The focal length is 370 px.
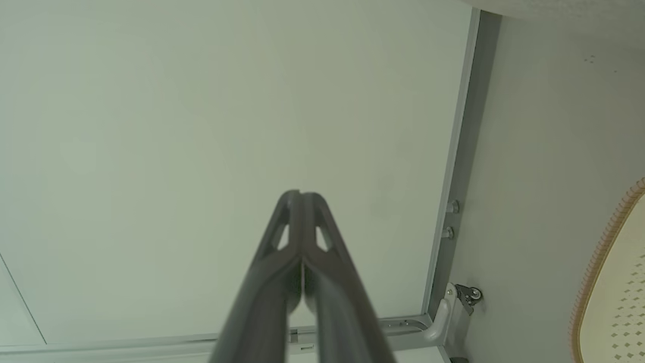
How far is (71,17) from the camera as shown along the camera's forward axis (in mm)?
677

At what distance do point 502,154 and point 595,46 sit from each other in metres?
0.303

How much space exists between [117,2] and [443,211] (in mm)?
907

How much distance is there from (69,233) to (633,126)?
116.6cm

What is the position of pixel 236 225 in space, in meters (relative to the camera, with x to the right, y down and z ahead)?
(-0.224, 0.116, 0.954)

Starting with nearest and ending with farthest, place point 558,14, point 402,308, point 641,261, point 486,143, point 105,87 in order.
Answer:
point 558,14 < point 641,261 < point 105,87 < point 486,143 < point 402,308

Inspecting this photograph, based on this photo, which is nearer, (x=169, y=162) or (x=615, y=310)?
(x=615, y=310)

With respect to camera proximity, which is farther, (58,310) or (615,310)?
(58,310)

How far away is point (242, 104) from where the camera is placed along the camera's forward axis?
0.809 meters

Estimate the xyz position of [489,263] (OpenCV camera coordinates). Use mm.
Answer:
(403, 199, 939)

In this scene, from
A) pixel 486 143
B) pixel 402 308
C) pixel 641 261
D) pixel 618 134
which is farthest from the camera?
pixel 402 308

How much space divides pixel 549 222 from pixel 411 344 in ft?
1.721

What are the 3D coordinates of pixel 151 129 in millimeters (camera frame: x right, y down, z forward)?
(-389, -116, 805)

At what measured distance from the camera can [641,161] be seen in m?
0.540

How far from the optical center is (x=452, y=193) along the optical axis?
102.8cm

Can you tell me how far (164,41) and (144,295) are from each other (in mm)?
706

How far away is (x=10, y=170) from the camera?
31.47 inches

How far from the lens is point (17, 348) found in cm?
105.3

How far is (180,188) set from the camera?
881 millimetres

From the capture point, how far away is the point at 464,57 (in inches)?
32.65

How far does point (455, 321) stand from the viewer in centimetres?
104.1

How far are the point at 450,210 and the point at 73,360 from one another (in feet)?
3.781

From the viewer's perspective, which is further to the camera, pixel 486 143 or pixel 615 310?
pixel 486 143
